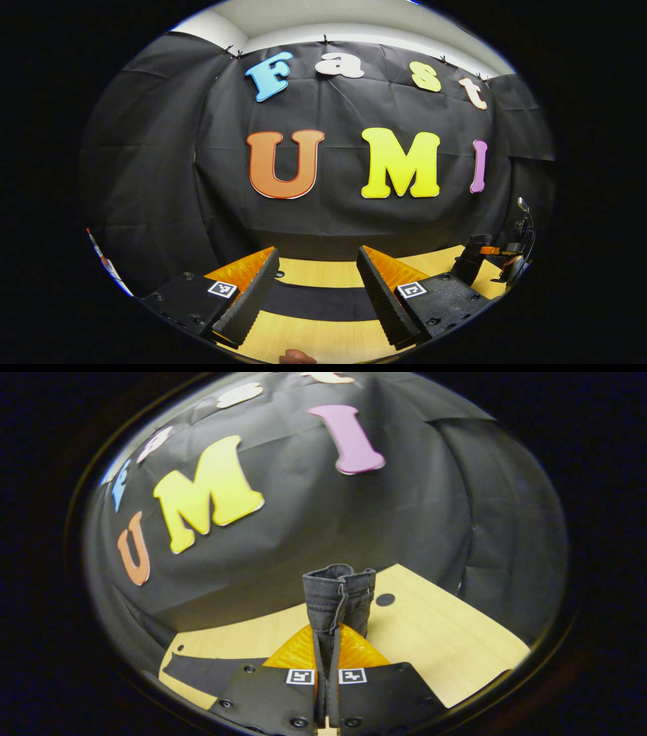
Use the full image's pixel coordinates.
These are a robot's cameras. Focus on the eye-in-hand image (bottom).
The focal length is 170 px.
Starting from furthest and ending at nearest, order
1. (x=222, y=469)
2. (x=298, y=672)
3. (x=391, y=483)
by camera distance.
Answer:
(x=391, y=483)
(x=222, y=469)
(x=298, y=672)

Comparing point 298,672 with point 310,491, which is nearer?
point 298,672

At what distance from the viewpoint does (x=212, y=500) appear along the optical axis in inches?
12.49

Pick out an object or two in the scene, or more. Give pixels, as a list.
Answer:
- jeans [338, 595]

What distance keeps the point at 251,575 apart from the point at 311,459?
0.369 metres

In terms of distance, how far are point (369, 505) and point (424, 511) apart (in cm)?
20.3

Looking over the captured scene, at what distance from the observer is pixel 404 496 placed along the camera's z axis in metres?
0.393

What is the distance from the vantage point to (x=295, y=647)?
0.099 metres

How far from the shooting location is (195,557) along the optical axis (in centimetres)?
34.7

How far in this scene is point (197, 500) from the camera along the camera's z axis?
12.16 inches

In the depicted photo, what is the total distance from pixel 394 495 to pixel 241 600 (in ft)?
1.825

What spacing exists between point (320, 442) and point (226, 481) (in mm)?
255

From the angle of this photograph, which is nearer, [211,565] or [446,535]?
[211,565]

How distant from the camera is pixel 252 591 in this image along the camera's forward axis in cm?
42.5

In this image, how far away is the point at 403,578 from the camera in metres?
0.417

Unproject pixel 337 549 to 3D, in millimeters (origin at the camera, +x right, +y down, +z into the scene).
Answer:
(34, -25, 425)

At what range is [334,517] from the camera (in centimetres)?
38.8

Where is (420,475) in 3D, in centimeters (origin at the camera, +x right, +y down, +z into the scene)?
(29.4, -28.8, 37.1)
